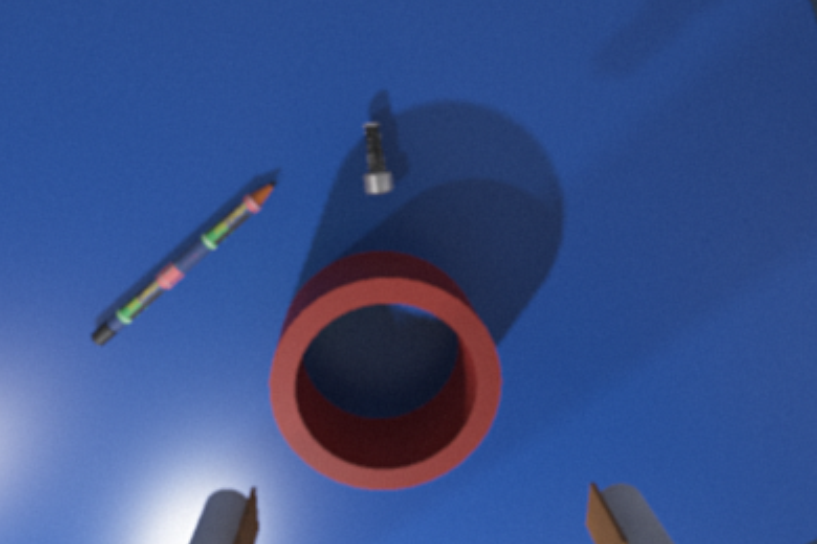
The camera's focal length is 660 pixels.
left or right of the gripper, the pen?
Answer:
left
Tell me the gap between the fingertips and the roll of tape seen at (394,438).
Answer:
5.8 inches
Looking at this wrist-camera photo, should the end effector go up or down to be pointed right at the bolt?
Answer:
up
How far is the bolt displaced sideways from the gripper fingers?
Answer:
0.5 inches left
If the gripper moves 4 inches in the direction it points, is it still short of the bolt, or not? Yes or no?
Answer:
yes
